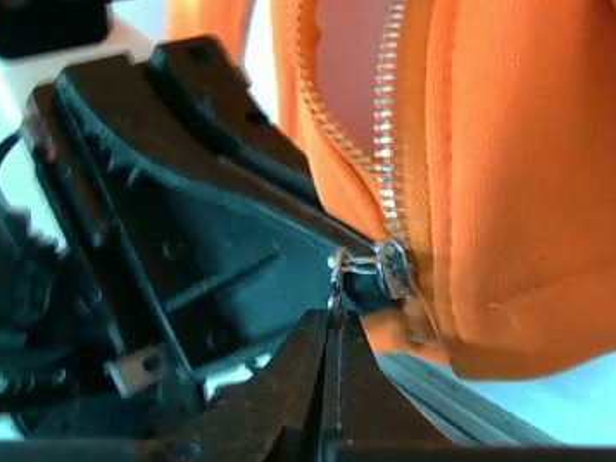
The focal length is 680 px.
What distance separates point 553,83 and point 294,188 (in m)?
0.080

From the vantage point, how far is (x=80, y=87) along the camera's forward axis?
0.678 ft

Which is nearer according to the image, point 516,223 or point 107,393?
point 516,223

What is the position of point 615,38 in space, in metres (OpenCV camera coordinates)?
(0.059, -0.037, 0.126)

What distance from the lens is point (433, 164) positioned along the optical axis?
124 mm

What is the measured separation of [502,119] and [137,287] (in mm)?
129

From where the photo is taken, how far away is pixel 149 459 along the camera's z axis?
0.035m

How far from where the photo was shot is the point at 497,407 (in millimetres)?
238

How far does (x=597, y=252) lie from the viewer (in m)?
0.130

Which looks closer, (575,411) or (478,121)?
(478,121)

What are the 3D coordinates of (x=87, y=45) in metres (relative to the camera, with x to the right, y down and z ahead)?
(-0.078, -0.066, 0.246)

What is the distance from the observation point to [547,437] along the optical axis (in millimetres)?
209

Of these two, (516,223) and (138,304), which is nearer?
(516,223)

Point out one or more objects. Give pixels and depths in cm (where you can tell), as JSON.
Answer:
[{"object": "slider", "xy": [392, 264], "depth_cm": 13.9}, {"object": "zipper teeth", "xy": [385, 92]}]

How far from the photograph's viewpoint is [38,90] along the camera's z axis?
213 millimetres

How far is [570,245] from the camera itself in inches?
5.09

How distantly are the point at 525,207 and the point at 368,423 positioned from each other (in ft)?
0.196

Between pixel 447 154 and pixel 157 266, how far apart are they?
0.108 meters
